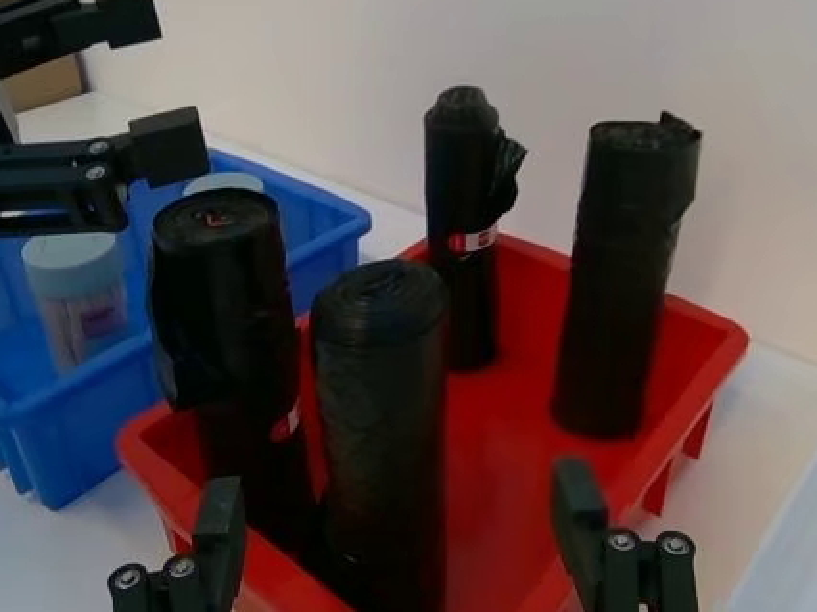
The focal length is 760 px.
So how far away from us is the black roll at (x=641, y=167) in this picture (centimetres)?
31.5 cm
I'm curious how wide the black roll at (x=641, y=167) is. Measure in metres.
0.041 m
